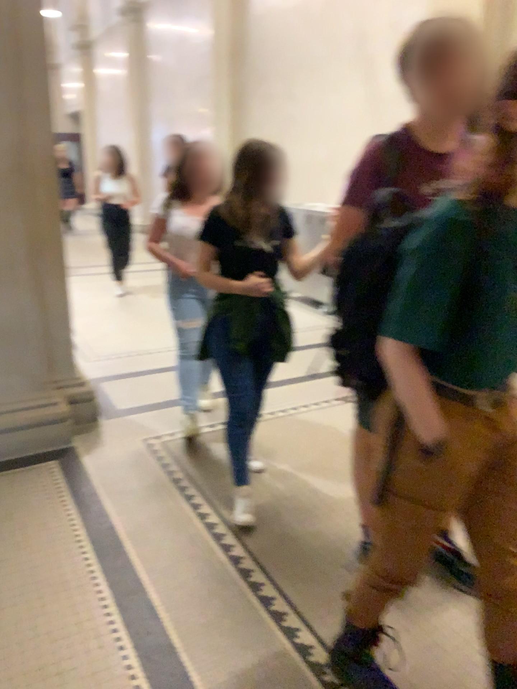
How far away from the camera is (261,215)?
7.58 feet

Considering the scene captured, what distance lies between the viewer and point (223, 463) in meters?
2.88

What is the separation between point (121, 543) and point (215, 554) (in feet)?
1.24

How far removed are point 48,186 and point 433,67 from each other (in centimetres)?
203

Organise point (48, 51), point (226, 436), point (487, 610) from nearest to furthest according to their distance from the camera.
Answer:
point (487, 610)
point (226, 436)
point (48, 51)

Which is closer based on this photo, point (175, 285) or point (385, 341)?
point (385, 341)

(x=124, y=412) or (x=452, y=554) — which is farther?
(x=124, y=412)

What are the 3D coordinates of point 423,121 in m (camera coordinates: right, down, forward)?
(0.47, -0.64, 1.67)

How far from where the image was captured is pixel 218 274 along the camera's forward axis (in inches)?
94.1

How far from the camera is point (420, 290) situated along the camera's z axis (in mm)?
1107

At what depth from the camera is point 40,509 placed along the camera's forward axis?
2502mm

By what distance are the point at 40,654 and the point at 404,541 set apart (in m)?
1.19

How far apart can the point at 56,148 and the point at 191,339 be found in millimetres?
1191

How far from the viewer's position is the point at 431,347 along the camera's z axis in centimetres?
116

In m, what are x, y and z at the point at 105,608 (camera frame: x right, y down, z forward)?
(-0.52, 0.89, 1.94)

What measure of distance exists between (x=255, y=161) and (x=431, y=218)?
4.05 ft

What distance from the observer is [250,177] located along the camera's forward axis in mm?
2201

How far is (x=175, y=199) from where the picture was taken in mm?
3053

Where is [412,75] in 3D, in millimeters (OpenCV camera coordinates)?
(423, -743, 1613)

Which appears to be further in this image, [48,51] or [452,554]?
[48,51]

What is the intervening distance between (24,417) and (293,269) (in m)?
1.57

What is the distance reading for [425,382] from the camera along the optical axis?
1197mm

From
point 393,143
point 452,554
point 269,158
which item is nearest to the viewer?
point 393,143
